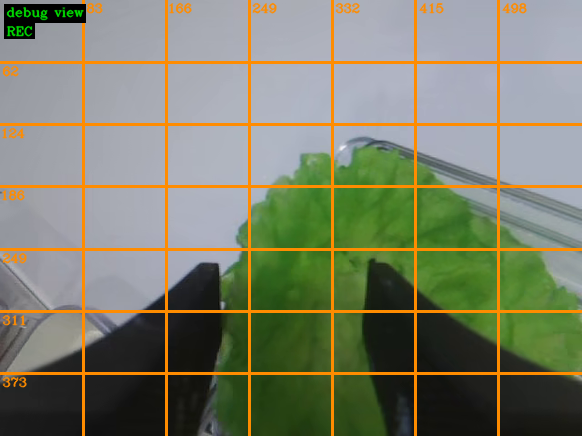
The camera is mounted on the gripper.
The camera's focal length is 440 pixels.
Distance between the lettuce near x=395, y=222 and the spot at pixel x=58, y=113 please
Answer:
roughly 13.3 inches
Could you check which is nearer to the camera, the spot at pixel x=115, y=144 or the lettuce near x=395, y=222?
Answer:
the lettuce near x=395, y=222
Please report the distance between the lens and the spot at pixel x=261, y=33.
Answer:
roughly 12.8 inches
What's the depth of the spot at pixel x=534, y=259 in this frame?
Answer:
roughly 6.6 inches
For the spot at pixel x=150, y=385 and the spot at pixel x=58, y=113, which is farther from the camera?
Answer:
the spot at pixel x=58, y=113
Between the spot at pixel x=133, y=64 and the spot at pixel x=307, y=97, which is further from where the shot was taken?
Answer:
the spot at pixel x=133, y=64
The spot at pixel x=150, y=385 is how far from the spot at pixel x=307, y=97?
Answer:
roughly 9.4 inches
